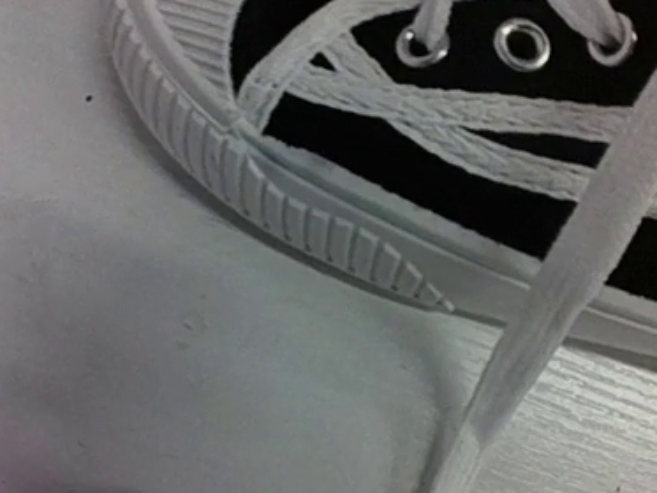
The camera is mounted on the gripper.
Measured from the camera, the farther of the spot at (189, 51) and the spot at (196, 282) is the spot at (196, 282).
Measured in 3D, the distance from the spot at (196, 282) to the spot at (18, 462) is six centimetres.
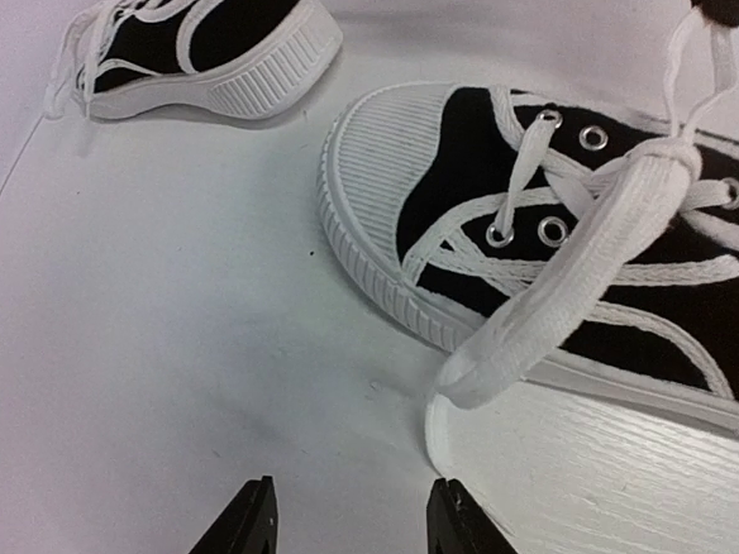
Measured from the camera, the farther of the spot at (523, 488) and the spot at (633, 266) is the spot at (523, 488).
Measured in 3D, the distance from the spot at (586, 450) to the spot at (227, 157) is twenty-two centimetres.
